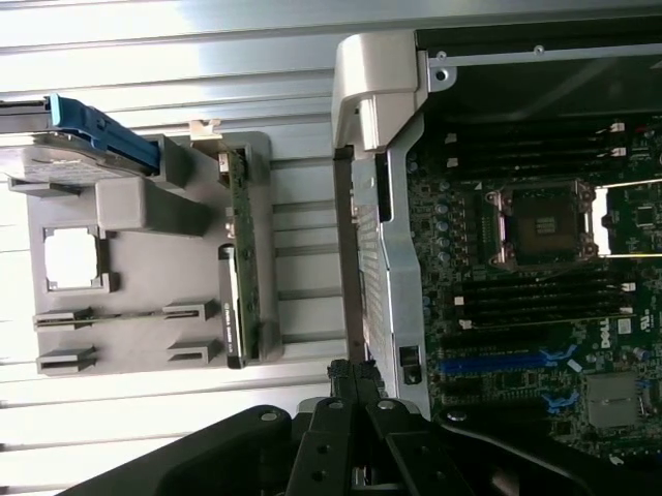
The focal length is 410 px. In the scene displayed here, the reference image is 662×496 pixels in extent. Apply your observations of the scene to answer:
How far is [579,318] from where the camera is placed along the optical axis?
354 mm

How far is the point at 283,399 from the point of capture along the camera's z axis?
37.5 cm

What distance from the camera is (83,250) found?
35.1 centimetres

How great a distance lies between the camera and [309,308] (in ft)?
1.23

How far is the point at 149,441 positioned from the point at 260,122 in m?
0.31

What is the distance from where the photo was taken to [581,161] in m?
0.35

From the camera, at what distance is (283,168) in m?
0.37

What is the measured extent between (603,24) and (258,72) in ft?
0.87

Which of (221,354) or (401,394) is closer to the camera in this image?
(401,394)

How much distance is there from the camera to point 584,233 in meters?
0.35

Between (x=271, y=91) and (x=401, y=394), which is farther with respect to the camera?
(x=271, y=91)

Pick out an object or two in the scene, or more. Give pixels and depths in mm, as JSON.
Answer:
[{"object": "gpu", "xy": [236, 270], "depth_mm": 291}]

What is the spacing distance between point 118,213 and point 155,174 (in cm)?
12.0

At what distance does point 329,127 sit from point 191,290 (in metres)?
0.19

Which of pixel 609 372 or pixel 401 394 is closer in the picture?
pixel 401 394

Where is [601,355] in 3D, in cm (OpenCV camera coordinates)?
(24.3, 9.2, 36.1)

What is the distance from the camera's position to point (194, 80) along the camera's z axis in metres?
0.37

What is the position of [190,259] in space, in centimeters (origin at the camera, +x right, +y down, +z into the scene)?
(-12.6, 0.6, 36.7)
